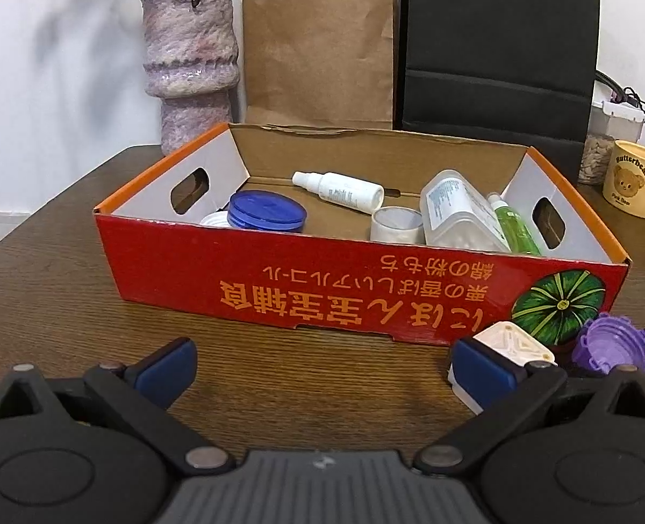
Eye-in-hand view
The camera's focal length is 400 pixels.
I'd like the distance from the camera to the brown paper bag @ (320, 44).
around 45.8 cm
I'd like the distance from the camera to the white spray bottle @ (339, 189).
around 37.3 cm
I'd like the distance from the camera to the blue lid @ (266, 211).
around 32.5 cm
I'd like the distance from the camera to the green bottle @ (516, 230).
around 29.0 cm
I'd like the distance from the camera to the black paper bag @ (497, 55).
around 39.7 cm
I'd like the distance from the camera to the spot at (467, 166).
around 38.5 cm
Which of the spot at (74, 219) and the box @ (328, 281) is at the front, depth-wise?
the box @ (328, 281)
